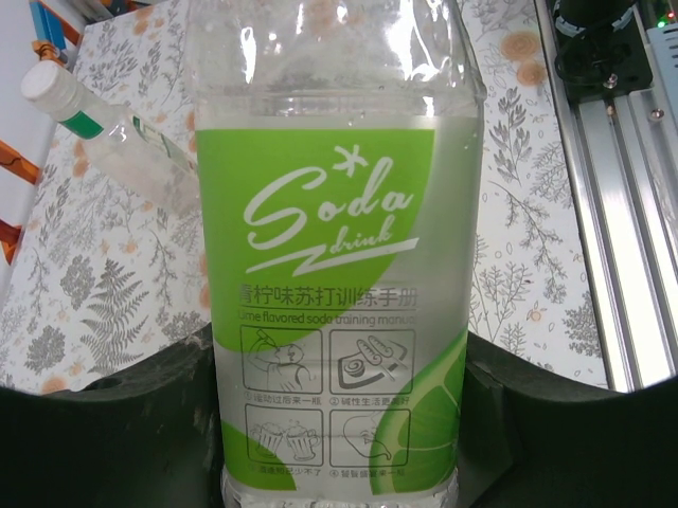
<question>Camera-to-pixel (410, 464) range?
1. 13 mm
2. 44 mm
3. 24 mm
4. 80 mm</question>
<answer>4</answer>
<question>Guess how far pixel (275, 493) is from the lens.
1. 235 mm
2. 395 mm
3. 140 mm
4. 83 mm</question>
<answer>4</answer>
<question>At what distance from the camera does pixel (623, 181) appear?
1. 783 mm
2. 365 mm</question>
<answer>2</answer>
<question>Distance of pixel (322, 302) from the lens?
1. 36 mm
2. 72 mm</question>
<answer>2</answer>
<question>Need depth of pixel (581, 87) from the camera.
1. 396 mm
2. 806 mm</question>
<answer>1</answer>
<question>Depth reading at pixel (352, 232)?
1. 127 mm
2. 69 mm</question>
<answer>2</answer>
